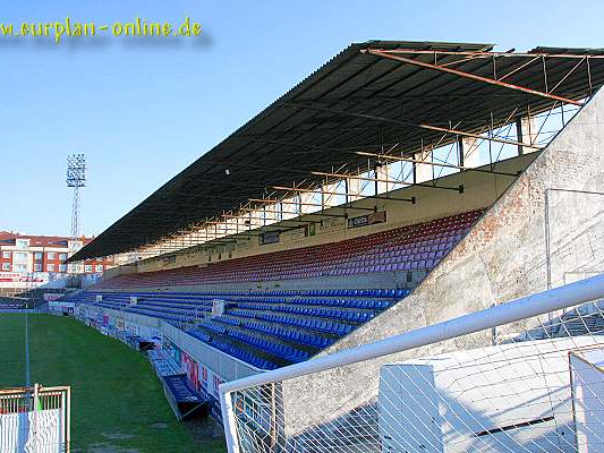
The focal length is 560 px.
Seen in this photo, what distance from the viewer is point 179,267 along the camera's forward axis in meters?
45.0

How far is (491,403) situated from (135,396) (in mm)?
9868

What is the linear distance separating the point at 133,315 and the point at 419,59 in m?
19.2

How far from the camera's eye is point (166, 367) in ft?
53.0

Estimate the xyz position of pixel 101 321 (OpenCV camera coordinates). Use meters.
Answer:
(-11.56, 5.45, 32.10)

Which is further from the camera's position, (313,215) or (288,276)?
(313,215)

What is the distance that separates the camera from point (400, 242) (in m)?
17.0

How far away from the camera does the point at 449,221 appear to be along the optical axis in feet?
53.5

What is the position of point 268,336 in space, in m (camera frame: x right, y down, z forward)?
(-0.76, 2.46, 12.44)

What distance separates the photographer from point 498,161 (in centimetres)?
1571

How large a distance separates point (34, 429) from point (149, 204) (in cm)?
1588

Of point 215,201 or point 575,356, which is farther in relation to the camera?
point 215,201

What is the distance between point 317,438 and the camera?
7306 millimetres

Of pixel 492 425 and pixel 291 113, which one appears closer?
pixel 492 425

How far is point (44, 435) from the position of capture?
21.5 ft

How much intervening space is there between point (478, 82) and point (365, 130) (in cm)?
390

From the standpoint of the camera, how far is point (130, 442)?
9347 millimetres

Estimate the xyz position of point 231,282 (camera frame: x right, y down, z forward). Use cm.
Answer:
(-322, 257, 2557)

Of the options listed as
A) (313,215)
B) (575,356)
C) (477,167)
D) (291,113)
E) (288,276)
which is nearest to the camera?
(575,356)

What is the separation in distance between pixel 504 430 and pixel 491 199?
11499 millimetres

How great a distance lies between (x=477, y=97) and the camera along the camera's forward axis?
12967 mm

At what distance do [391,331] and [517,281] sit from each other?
213 centimetres

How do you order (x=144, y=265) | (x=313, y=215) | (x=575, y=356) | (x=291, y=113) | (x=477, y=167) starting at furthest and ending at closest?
(x=144, y=265)
(x=313, y=215)
(x=477, y=167)
(x=291, y=113)
(x=575, y=356)
